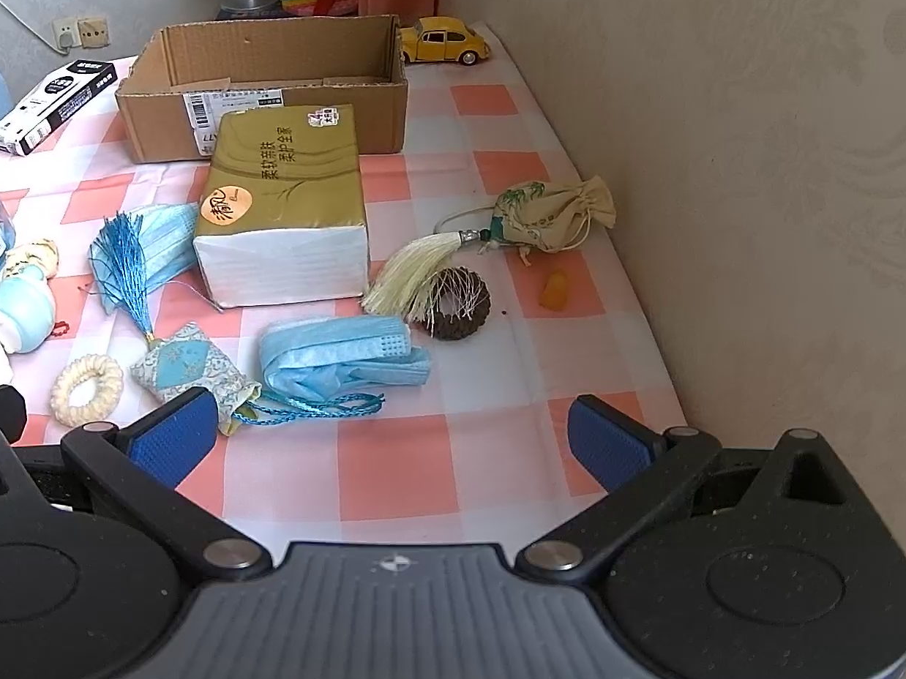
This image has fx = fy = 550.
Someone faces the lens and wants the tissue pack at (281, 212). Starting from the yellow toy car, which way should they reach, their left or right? right
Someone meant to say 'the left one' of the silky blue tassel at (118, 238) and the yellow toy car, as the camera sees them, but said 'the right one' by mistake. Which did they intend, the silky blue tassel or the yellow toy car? the silky blue tassel
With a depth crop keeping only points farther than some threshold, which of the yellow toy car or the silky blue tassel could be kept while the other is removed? the yellow toy car
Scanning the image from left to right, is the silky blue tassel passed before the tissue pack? yes
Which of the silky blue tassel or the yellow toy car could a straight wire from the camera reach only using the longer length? the yellow toy car
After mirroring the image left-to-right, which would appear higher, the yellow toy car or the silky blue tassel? the yellow toy car
